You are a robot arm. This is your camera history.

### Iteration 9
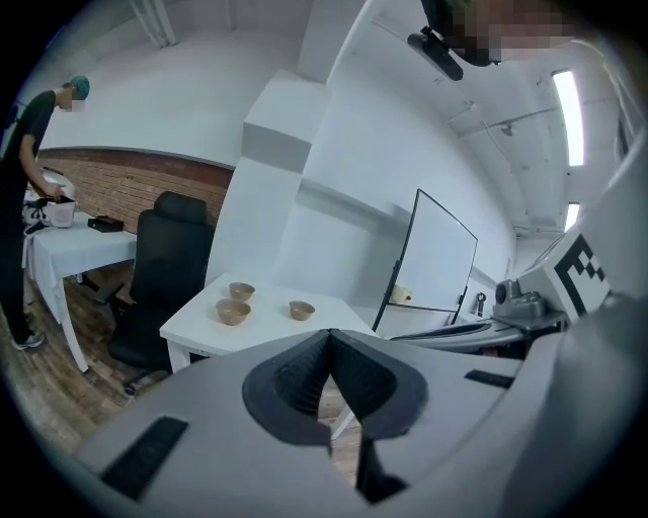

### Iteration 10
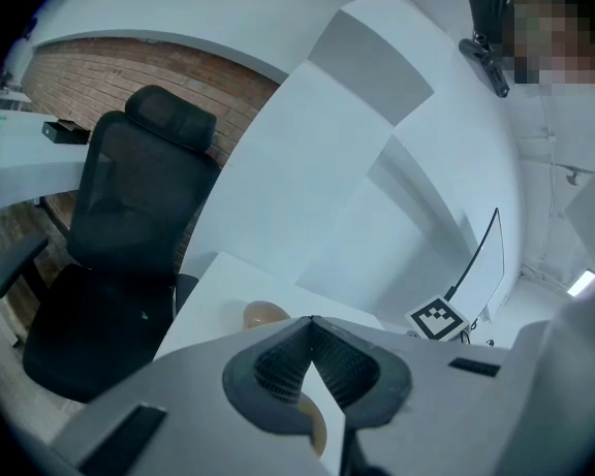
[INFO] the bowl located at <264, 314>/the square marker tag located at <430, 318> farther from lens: The bowl
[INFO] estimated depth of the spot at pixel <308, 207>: 513 mm
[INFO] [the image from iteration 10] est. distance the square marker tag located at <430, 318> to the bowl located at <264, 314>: 308 mm
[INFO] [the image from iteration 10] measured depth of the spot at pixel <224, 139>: 581 mm
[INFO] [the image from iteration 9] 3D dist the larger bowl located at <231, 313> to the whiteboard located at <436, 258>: 1439 mm
